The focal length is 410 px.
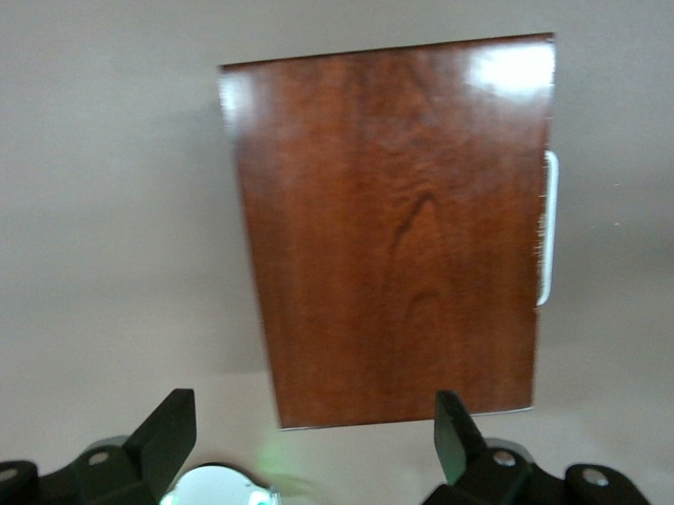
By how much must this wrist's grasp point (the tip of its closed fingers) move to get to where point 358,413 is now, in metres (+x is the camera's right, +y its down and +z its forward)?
(0.029, 0.095, 0.243)

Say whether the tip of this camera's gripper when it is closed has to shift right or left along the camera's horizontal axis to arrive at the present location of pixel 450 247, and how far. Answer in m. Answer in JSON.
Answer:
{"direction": "right", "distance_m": 0.106}

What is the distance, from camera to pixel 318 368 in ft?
1.28

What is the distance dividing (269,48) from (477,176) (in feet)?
1.05

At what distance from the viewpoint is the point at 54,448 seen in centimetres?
68.2

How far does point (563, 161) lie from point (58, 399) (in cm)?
84.0

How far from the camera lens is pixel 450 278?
36.2cm

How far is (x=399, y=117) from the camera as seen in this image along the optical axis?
32.2 cm

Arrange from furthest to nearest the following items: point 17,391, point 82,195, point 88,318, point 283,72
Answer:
point 17,391
point 88,318
point 82,195
point 283,72

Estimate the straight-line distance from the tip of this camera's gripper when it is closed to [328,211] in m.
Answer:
0.21

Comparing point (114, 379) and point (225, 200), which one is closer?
point (225, 200)

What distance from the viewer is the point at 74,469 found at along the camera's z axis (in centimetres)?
10.0

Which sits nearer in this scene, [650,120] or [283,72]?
[283,72]

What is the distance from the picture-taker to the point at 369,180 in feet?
1.10

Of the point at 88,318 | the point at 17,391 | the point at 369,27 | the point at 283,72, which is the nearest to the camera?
the point at 283,72

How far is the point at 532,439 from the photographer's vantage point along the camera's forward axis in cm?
66.9

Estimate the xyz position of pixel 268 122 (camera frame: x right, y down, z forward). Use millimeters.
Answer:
(-57, -107, 324)

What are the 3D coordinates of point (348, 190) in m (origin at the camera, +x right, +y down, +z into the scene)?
(0.006, -0.055, 0.340)

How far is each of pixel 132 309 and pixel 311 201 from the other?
40.7 cm

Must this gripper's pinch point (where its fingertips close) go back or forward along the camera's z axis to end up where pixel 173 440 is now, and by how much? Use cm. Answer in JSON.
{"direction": "back", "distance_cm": 3.3}

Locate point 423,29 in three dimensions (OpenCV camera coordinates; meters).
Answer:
(0.102, -0.276, 0.492)

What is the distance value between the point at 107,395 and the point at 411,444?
500 mm

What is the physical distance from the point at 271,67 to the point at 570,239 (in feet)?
1.55

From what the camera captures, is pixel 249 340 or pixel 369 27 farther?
pixel 249 340

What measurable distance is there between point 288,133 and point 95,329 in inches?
19.13

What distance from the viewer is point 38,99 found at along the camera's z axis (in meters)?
0.52

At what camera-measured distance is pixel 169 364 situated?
0.63 m
